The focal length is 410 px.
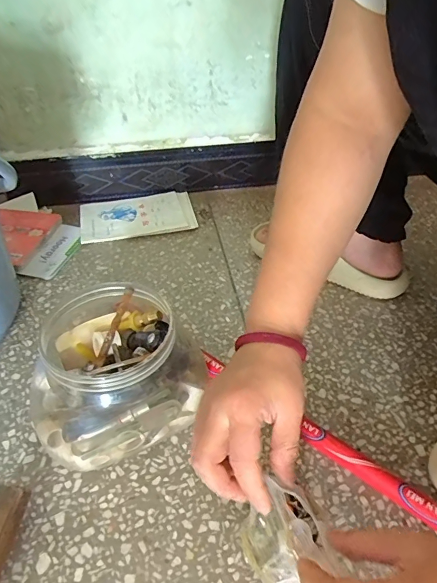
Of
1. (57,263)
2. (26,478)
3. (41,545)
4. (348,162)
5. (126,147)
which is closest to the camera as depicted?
(348,162)

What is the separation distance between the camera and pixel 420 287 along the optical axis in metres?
0.621

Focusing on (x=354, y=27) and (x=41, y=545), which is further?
(x=41, y=545)

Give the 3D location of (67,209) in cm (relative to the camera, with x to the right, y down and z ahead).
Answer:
(-29.3, -15.9, 78.9)

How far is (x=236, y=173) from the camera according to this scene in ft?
2.691

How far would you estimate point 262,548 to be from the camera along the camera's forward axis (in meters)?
0.303

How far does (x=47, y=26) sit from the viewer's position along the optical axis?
0.645 meters

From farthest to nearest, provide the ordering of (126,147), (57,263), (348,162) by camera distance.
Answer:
1. (126,147)
2. (57,263)
3. (348,162)

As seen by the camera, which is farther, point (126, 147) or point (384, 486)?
point (126, 147)

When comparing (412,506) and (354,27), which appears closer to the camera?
(354,27)

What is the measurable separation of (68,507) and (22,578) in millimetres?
61

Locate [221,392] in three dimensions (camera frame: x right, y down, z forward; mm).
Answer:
(2, 75, 303)

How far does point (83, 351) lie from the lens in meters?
0.453

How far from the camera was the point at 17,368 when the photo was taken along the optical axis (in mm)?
503

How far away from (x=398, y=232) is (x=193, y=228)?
34.1 centimetres

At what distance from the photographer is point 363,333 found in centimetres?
55.1

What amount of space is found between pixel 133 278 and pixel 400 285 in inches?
15.69

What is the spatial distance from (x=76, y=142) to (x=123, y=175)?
10.1 centimetres

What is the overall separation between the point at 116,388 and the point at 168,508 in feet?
0.463

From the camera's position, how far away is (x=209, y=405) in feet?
1.001

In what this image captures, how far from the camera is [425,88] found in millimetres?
227

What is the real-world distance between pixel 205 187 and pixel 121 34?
11.76 inches

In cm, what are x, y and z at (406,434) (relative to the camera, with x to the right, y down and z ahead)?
(20.4, 15.4, 44.2)
